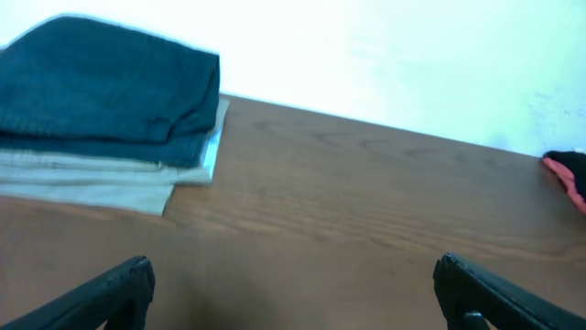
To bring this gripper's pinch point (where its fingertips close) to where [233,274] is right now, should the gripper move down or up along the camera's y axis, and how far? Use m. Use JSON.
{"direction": "down", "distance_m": 0.077}

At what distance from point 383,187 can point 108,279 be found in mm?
455

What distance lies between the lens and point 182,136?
376mm

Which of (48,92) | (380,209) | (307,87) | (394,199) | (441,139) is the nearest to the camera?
(48,92)

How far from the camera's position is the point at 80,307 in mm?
65

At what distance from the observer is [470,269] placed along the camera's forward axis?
0.254 feet

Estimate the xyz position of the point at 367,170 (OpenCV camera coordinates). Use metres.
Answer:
(0.125, 0.008, 0.515)

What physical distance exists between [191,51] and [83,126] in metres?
0.202

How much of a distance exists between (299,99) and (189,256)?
0.403 m

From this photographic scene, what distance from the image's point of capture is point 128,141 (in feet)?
1.119

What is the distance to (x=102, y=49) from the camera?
419mm

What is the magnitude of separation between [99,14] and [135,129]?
288 mm

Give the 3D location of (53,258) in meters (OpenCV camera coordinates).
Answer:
(-0.219, 0.084, 0.266)

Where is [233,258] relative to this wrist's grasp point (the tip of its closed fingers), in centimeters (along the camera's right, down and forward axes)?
(-6.4, 6.5, 21.8)

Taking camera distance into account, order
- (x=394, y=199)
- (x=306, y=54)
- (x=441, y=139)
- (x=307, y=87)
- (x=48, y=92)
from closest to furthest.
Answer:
(x=48, y=92) < (x=394, y=199) < (x=306, y=54) < (x=307, y=87) < (x=441, y=139)

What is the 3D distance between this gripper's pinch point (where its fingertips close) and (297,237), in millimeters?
268

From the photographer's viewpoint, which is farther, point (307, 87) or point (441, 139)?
point (441, 139)

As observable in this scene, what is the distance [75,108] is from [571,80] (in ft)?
3.000

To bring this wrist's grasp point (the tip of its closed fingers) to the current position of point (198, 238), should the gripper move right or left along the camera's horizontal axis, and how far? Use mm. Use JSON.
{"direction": "left", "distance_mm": 104}

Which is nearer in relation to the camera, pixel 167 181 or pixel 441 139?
pixel 167 181

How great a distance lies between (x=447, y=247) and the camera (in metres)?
0.414

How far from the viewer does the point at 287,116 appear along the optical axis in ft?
1.934

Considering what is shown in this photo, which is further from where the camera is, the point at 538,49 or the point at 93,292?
the point at 538,49

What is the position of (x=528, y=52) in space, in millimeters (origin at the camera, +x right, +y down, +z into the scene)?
(471, -228, 594)

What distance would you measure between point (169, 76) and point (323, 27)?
27.9cm

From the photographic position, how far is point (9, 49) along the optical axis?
37.1 centimetres

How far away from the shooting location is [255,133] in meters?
0.513
